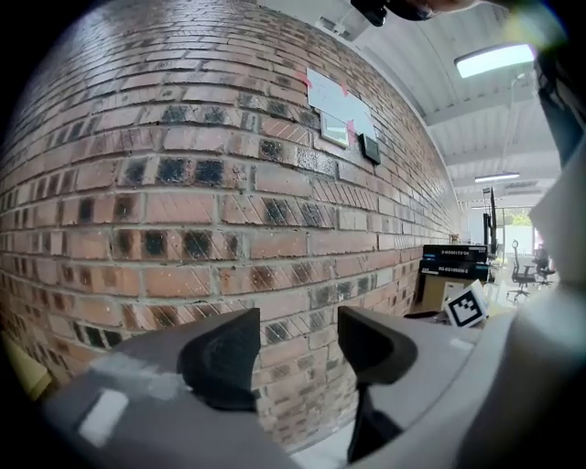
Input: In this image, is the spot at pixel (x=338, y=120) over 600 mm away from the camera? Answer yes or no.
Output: No.
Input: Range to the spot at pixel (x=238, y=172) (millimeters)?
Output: It's about 214 mm away.
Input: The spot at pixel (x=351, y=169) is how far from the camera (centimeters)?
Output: It's 33.9 cm away.
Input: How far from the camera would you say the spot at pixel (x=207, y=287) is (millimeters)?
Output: It's roughly 194 mm from the lens.
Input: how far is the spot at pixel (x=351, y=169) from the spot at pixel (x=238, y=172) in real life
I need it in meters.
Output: Estimated: 0.287 m.
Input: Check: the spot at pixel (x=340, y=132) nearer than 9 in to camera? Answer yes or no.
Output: No.
